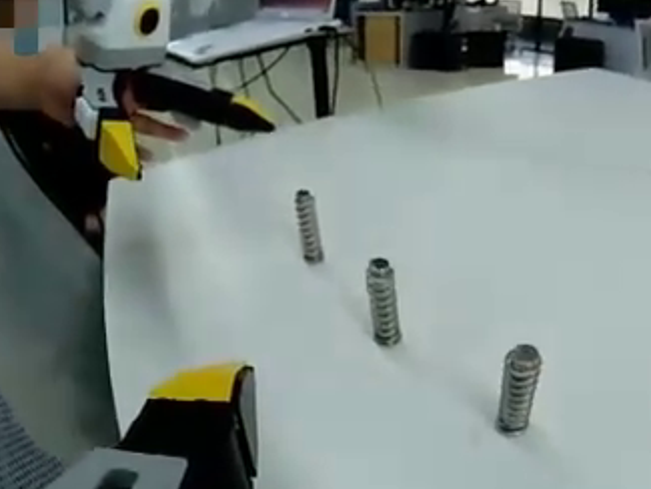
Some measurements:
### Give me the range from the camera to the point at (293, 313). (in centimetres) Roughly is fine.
Looks like 29 cm.

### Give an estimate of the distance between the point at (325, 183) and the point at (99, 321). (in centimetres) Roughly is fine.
About 28 cm, straight-line.

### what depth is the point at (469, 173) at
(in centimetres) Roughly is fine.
Looks like 44 cm.

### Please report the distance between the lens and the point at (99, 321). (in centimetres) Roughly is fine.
The camera is 33 cm from the point at (99, 321).

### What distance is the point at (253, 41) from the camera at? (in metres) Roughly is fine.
0.61 m from the camera.

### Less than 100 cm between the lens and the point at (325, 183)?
Yes

